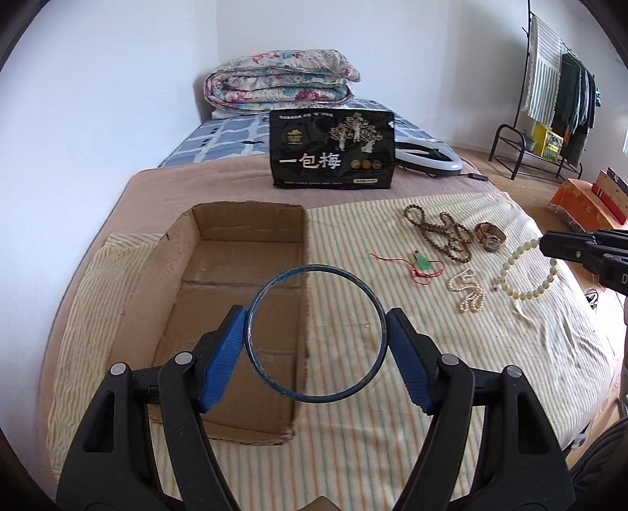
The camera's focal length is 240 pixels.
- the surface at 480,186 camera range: 19.7 in
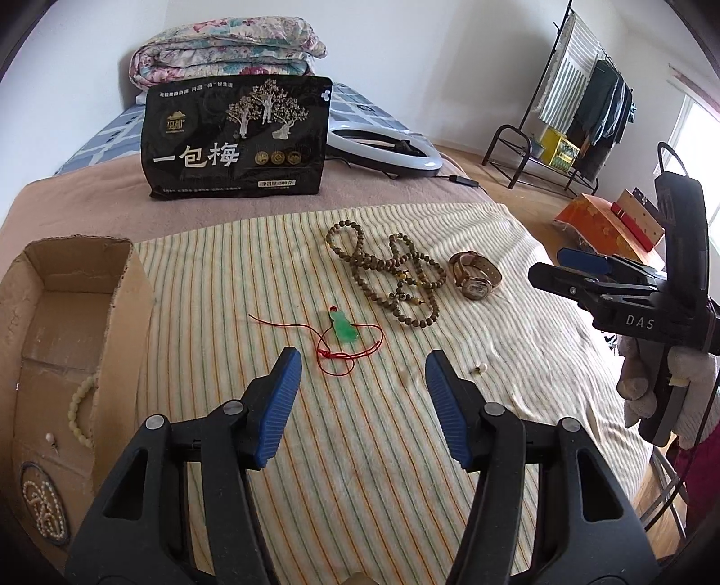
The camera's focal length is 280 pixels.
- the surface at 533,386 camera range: 8.6 in
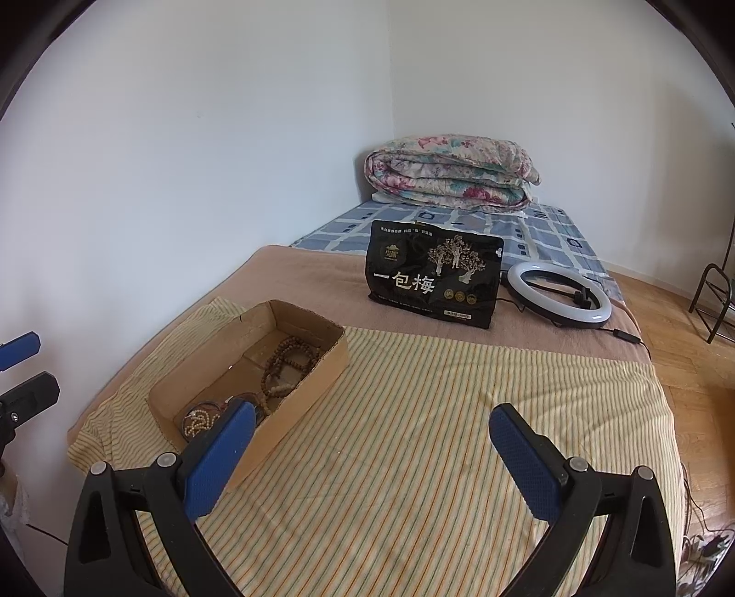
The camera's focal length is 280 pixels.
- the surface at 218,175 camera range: 21.7 in
